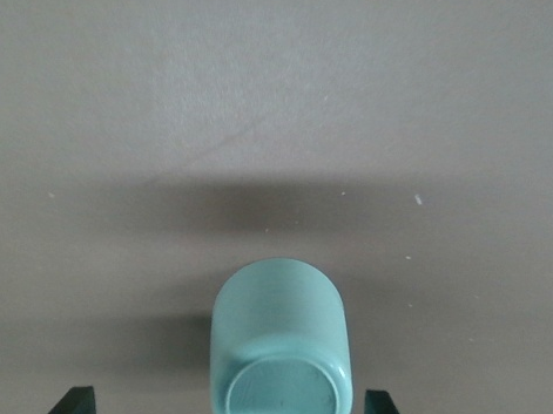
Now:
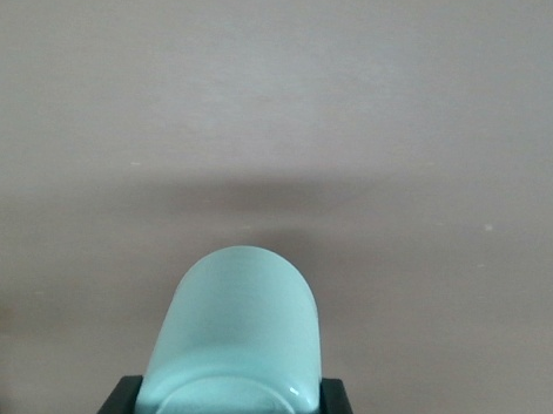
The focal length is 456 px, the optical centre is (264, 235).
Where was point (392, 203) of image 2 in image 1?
[268, 162]
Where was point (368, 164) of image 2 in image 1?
[227, 101]
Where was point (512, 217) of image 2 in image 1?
[452, 187]
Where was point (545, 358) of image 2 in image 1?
[504, 398]
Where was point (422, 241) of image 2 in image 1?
[315, 221]
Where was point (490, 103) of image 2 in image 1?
[414, 7]
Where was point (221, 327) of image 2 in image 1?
moved
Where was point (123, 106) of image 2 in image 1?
out of view
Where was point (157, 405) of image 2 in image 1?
moved
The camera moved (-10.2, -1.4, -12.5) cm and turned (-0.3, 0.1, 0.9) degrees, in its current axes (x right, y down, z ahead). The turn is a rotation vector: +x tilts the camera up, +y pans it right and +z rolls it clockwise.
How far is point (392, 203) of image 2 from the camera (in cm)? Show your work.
In image 1: (268, 162)
Lens distortion: small
Corrected for the turn = (268, 162) rotated by (0.3, -0.1, -0.9) degrees = (266, 160)
Parallax in x = 266 - 392 = -126 px
Pixels from centre = 266 - 264 = 2 px
Depth = (focal length * move right - pixels from centre * move ahead) / parallax = (456 * (-10.2) - 2 * (-12.5)) / (-126) = (-4651.2 - (-25)) / (-126) = -4626.2 / (-126) = 36.7 cm
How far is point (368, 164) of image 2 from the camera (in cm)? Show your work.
In image 1: (227, 101)
Lens distortion: small
Corrected for the turn = (227, 101) rotated by (0.3, -0.1, -0.9) degrees = (224, 99)
Parallax in x = 224 - 368 = -144 px
Pixels from centre = 224 - 264 = -40 px
Depth = (focal length * move right - pixels from centre * move ahead) / parallax = (456 * (-10.2) - (-40) * (-12.5)) / (-144) = (-4651.2 - 500) / (-144) = -5151.2 / (-144) = 35.8 cm
